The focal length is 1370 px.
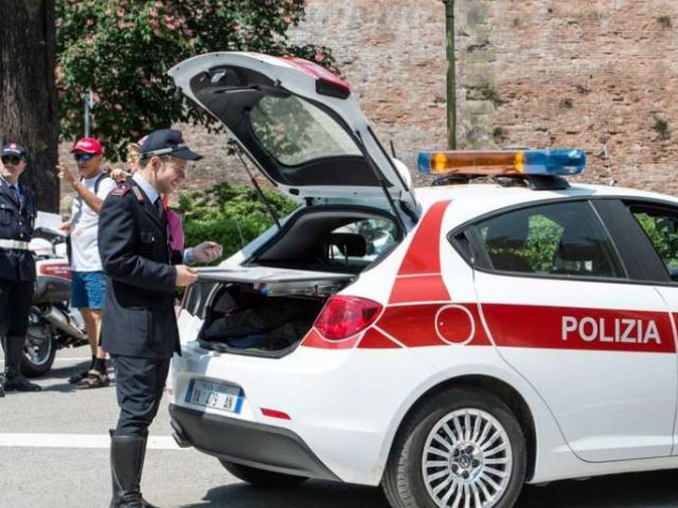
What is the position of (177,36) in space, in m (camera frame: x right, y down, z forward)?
(-2.77, -3.73, 23.40)

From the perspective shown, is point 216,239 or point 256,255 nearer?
point 256,255

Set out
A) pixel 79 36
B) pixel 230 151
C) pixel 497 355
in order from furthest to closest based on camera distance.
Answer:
pixel 79 36, pixel 230 151, pixel 497 355

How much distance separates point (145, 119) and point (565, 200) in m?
18.5

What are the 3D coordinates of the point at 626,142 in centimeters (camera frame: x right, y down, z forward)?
(701, -273, 3358)

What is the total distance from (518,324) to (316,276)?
93 cm

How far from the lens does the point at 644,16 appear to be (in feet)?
110

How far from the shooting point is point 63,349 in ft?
45.1

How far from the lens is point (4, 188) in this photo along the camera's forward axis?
34.1 feet

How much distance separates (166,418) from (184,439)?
2.87 m

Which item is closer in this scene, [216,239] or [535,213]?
[535,213]

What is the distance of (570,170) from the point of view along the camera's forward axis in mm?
6631

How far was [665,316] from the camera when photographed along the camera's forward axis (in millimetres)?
6447

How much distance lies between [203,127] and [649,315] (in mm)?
26454

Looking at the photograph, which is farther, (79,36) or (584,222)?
(79,36)

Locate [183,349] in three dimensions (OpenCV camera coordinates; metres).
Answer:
(-0.75, 0.46, 6.60)

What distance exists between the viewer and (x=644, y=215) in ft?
22.3

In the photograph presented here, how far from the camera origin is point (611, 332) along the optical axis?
6283mm

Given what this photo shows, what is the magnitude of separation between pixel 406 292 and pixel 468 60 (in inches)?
1098

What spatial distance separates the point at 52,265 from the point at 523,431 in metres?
6.72

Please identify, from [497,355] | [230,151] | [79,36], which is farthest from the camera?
[79,36]

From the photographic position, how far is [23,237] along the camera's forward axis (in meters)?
10.4

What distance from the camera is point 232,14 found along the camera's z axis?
23.8 meters
